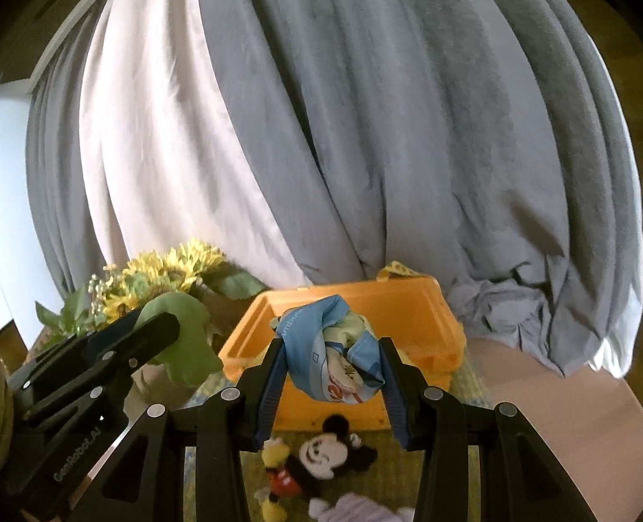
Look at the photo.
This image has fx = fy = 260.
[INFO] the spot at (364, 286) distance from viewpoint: 41 cm
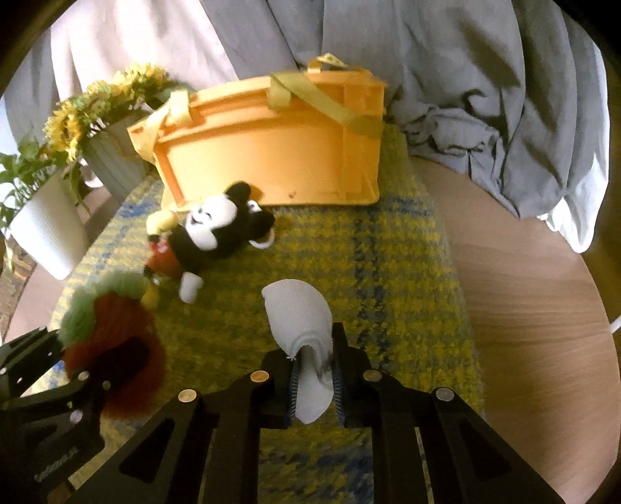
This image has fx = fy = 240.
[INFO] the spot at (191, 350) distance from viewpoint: 16 cm
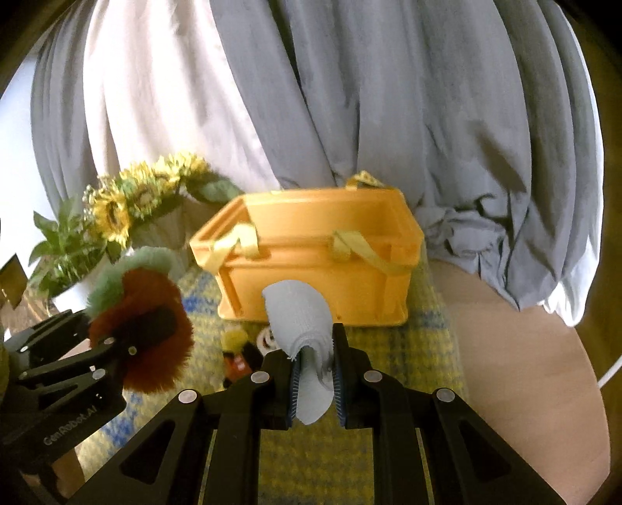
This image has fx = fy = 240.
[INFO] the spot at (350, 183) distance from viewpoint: 39 cm
